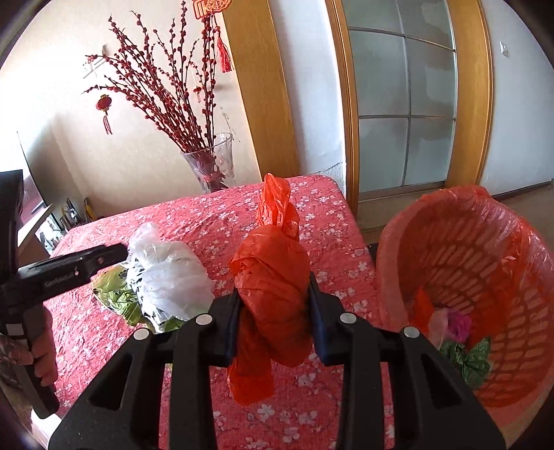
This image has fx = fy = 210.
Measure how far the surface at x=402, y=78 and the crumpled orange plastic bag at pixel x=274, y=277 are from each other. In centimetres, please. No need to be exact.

Looks like 132 cm.

